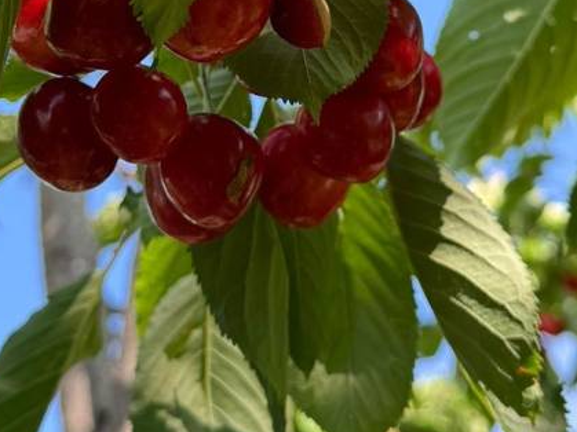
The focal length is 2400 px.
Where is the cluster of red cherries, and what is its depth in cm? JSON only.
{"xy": [208, 142], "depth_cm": 40.5}
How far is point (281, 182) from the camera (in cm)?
42.4
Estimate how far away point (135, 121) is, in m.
0.39
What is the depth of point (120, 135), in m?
0.39
